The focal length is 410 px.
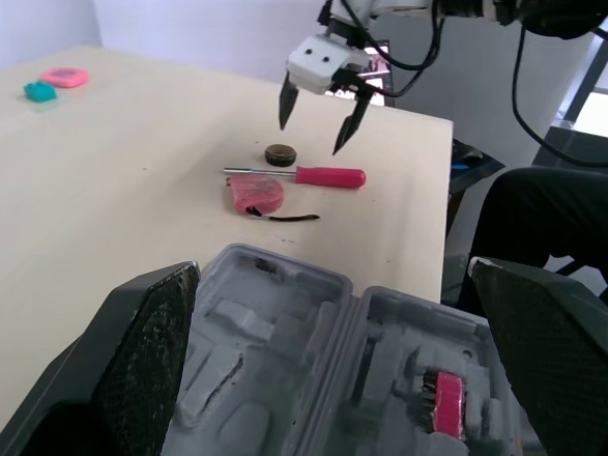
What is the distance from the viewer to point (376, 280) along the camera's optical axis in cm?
36.6

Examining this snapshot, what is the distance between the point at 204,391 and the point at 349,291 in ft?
0.43

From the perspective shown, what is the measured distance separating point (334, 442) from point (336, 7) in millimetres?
369

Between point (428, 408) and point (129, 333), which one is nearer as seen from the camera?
point (129, 333)

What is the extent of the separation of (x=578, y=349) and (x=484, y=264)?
3.7 cm

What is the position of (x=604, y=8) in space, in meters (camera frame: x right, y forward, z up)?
(0.229, 0.312, 0.167)

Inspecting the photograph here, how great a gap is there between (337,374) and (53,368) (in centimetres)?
23.1

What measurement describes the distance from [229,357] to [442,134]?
53.1 centimetres

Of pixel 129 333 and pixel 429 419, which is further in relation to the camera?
pixel 429 419

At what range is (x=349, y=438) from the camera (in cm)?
24.0

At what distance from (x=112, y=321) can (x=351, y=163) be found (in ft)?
1.61

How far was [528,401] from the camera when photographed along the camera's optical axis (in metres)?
0.08

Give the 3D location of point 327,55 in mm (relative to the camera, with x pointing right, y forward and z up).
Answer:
(23, 388, 164)

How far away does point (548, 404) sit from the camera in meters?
0.07

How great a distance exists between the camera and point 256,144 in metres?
0.55

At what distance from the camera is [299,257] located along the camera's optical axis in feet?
1.24

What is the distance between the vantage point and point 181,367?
89 mm

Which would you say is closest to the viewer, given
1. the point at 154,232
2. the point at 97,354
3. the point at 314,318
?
the point at 97,354

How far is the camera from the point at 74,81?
0.65 meters

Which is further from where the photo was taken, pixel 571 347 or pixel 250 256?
pixel 250 256

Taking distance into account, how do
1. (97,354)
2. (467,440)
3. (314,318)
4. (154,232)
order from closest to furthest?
1. (97,354)
2. (467,440)
3. (314,318)
4. (154,232)

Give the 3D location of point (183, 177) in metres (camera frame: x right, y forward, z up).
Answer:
(-0.139, 0.471, 0.058)

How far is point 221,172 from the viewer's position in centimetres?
48.6
